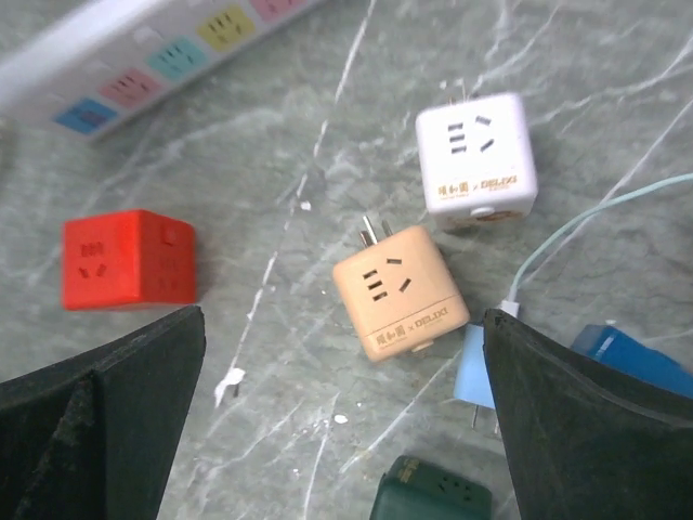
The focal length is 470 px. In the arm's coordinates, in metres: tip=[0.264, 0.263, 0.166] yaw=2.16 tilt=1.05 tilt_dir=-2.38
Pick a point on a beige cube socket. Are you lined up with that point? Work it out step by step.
Beige cube socket: at (393, 281)
Going straight down, the gripper lands at: (403, 323)
Offset right in the image ≈ -0.005 m
Offset up in the image ≈ 0.021 m
Image right, in the arm's axes = (cos(yaw), sin(yaw)) = (cos(2.16), sin(2.16)) = (-0.556, 0.831)
Image up, in the arm's axes = (-sin(yaw), cos(yaw)) = (-0.831, -0.556)
Move = offset right × image right + offset up × image up = -0.005 × (-0.556, 0.831) + 0.021 × (-0.831, -0.556) = (-0.015, -0.016) m
Target = tip + move = (0.264, 0.263) + (-0.015, -0.016) = (0.249, 0.247) m
Distance to move = √((-0.015)² + (-0.016)²) = 0.022 m
Lined up (within 0.02 m)? 0.022 ≥ 0.02, so no
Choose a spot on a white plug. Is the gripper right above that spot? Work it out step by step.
White plug: at (473, 134)
Going straight down, the gripper lands at: (403, 323)
Offset right in the image ≈ 0.039 m
Offset up in the image ≈ 0.096 m
Image right, in the arm's axes = (cos(yaw), sin(yaw)) = (cos(2.16), sin(2.16)) = (-0.556, 0.831)
Image up, in the arm's axes = (-sin(yaw), cos(yaw)) = (-0.831, -0.556)
Move = offset right × image right + offset up × image up = 0.039 × (-0.556, 0.831) + 0.096 × (-0.831, -0.556) = (-0.101, -0.021) m
Target = tip + move = (0.264, 0.263) + (-0.101, -0.021) = (0.163, 0.242) m
Distance to move = √((-0.101)² + (-0.021)²) = 0.103 m
Lined up (within 0.02 m)? 0.103 ≥ 0.02, so no
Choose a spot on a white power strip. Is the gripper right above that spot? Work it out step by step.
White power strip: at (126, 49)
Going straight down, the gripper lands at: (403, 323)
Offset right in the image ≈ -0.180 m
Offset up in the image ≈ 0.178 m
Image right, in the arm's axes = (cos(yaw), sin(yaw)) = (cos(2.16), sin(2.16)) = (-0.556, 0.831)
Image up, in the arm's axes = (-sin(yaw), cos(yaw)) = (-0.831, -0.556)
Move = offset right × image right + offset up × image up = -0.180 × (-0.556, 0.831) + 0.178 × (-0.831, -0.556) = (-0.048, -0.249) m
Target = tip + move = (0.264, 0.263) + (-0.048, -0.249) = (0.216, 0.014) m
Distance to move = √((-0.048)² + (-0.249)²) = 0.254 m
Lined up (within 0.02 m)? 0.254 ≥ 0.02, so no
